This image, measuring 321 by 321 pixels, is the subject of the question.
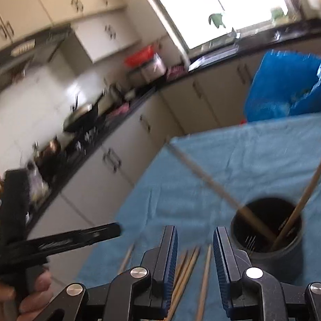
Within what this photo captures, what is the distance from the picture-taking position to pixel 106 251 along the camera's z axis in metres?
0.46

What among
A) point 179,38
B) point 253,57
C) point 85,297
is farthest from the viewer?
point 179,38

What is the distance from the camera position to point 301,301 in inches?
2.06

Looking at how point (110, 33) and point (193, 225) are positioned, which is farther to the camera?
point (110, 33)

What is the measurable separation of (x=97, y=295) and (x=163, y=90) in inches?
69.34

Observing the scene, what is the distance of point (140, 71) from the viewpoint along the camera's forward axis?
163.8 centimetres

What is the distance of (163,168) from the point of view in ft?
2.05

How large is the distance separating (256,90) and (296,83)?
162 mm

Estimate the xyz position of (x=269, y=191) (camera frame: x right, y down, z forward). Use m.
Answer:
(0.195, 0.054, 0.342)

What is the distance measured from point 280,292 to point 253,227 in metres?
0.19

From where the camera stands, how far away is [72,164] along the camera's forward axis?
118.4 cm

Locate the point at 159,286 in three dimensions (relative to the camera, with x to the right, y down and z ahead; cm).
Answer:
(-0.2, 4.8, 7.2)

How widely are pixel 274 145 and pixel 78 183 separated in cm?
101.5

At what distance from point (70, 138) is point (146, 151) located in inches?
27.14

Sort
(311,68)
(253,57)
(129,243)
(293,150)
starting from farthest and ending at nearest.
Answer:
1. (253,57)
2. (311,68)
3. (129,243)
4. (293,150)

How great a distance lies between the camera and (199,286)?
274mm

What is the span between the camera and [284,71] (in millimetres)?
615

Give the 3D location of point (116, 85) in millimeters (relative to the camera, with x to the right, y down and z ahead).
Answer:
(-432, -709, 1918)

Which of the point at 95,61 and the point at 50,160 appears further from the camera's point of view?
the point at 95,61

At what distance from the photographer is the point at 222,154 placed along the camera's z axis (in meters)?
0.51

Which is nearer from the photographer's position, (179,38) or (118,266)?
(118,266)

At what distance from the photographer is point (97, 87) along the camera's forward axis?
194.4 centimetres

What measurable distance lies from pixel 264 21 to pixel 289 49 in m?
0.68
